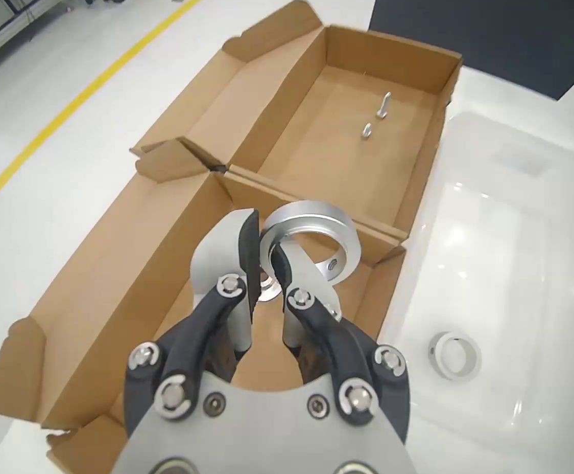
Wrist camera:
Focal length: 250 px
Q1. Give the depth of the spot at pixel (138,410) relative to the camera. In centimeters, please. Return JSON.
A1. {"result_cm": 5.8}

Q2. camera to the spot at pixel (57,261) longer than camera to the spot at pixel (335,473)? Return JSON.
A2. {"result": true}

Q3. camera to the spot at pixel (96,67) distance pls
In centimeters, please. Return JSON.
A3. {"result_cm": 148.2}

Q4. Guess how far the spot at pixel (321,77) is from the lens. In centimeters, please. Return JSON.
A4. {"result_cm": 43.3}

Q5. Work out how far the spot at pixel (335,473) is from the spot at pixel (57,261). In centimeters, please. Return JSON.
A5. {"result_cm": 146.0}

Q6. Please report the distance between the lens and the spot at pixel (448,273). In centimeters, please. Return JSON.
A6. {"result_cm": 30.3}

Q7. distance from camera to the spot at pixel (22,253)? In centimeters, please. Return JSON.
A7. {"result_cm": 102.8}

